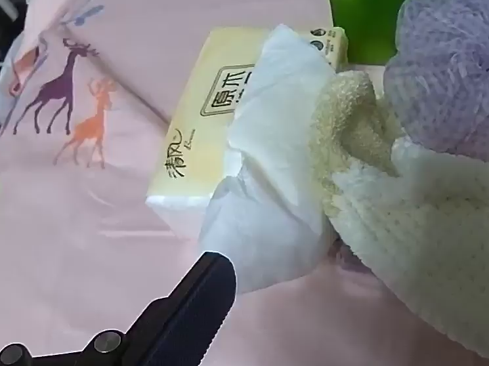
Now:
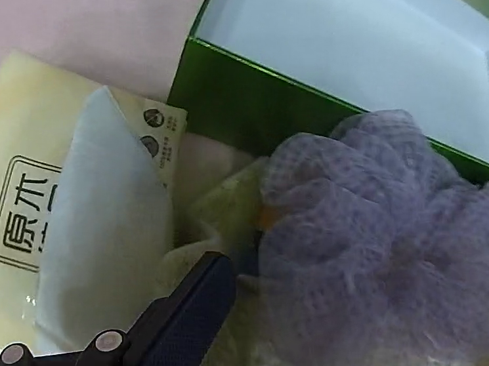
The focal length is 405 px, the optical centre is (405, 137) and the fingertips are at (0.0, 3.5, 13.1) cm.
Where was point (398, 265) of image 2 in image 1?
out of view
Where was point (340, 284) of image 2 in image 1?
[452, 70]
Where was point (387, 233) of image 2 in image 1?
out of view
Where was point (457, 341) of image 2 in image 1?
out of view
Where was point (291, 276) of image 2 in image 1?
[406, 67]
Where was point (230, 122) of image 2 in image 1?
[385, 41]
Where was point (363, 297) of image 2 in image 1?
[474, 80]
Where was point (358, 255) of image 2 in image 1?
[466, 52]
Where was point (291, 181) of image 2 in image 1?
[404, 21]
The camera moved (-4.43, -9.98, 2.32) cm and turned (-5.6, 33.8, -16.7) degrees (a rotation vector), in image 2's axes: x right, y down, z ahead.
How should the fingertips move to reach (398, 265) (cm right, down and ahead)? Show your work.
In image 1: out of view, so can't triangulate
Depth ≈ 13.9 cm
Right of the camera ≈ -0.3 cm
Down from the camera ≈ 4.6 cm
From the fingertips = (right, down, depth) - fingertips = (-0.3, 4.6, 13.9) - (0.0, 3.5, 13.1) = (-0.3, 1.1, 0.8) cm
Between the fingers? maybe
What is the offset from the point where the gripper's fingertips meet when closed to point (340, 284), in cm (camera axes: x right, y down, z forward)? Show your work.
In image 1: (452, 70)
Lens distortion: small
Without the rotation = (452, 70) rotated by (5.6, -33.8, 16.7) degrees = (227, -1)
Shift in y = -1 - 284 = -285 px
Pixels from centre = -1 - 137 = -138 px
Depth = (focal length · move down - pixels from centre · move ahead) / shift = (405 · (-9.98) - (-138) · 2.32) / (-285) = (-4041.9 - (-320.16)) / (-285) = -3721.74 / (-285) = 13.1 cm
Right of the camera ≈ -2.2 cm
Down from the camera ≈ 5.1 cm
From the fingertips = (right, down, depth) - fingertips = (-2.2, 5.1, 13.1) - (0.0, 3.5, 13.1) = (-2.2, 1.6, 0.0) cm
Between the fingers? maybe
